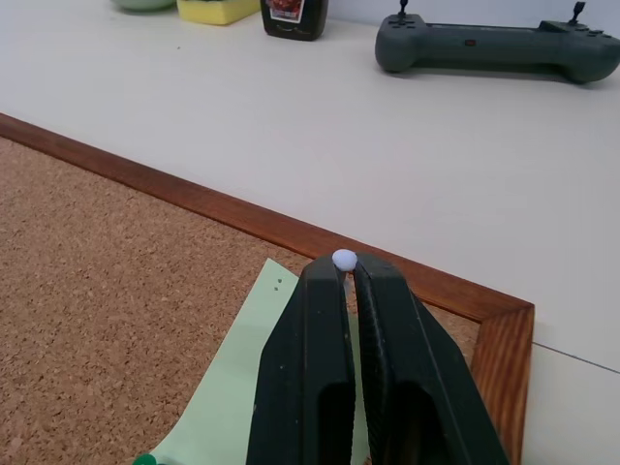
Input: How far is it from the tiny white pushpin at (344, 259) over to point (584, 325)?
Output: 12.8 centimeters
Input: Given point (133, 141) and the tiny white pushpin at (344, 259), return the one farther from the camera.
Output: point (133, 141)
Input: What distance separates point (464, 274) from the camera?
Output: 17.6 centimeters
Input: Give the range difference of point (74, 135) relative to point (584, 325).
Output: 10.7 centimeters
Input: how far away is point (569, 341) from the camera in this shot
Output: 15.2 centimeters
Input: What depth would a depth sensor at the camera report for point (447, 360)?
Output: 6.2 centimeters
Input: How far from the camera would you say point (567, 362) is?
Output: 14.5 centimeters
